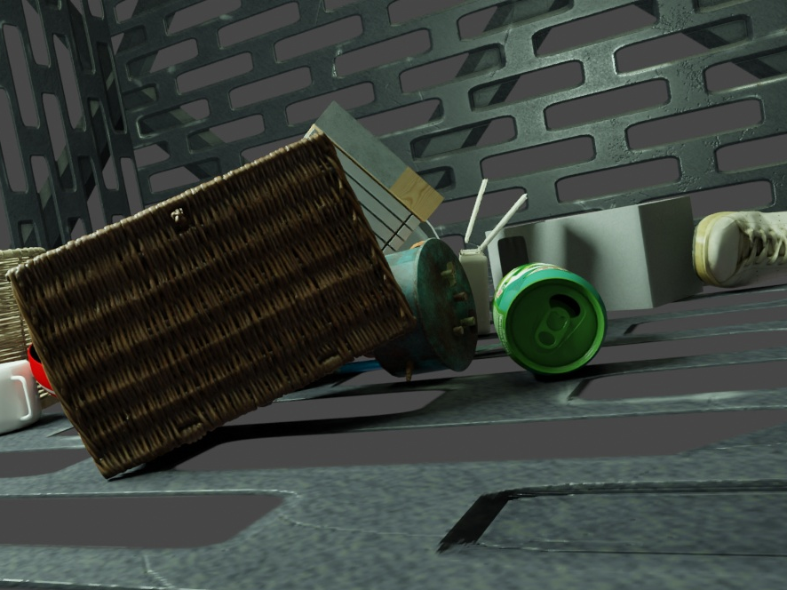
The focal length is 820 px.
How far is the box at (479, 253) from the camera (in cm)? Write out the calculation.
Edges: (524, 193), (487, 334)
Actual size ≈ 17.6 cm
Size in the image = √((524 - 487)² + (334 - 193)²) = 146 px
Depth = focal length × actual size / size in the image = 820 × 17.6 / 146 = 98.8 cm
